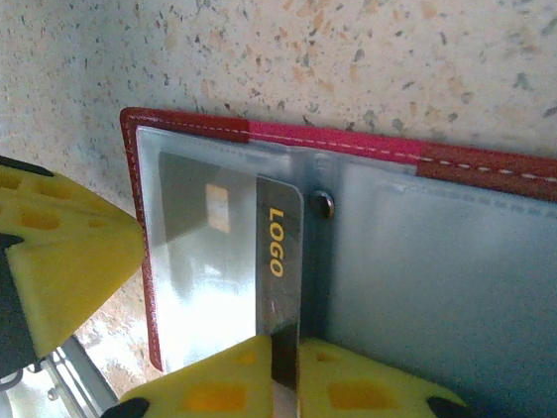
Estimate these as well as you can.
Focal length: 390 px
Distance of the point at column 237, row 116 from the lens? 101 mm.
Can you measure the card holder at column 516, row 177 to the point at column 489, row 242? 11 mm.
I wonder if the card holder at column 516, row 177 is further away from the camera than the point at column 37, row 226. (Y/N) N.
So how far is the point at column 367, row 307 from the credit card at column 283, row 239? 22 mm.
